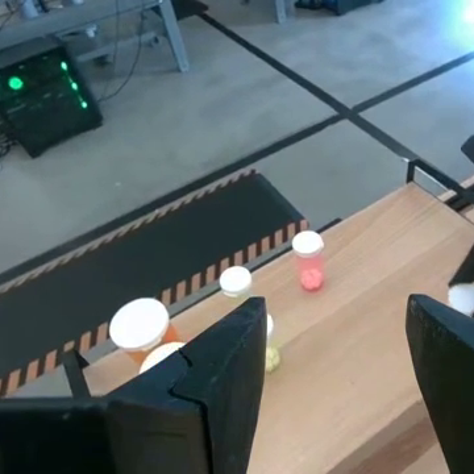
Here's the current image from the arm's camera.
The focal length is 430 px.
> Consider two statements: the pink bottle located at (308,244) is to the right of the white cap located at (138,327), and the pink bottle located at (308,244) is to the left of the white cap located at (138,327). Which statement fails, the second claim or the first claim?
the second claim
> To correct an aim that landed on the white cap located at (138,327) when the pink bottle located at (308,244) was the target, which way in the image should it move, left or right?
right
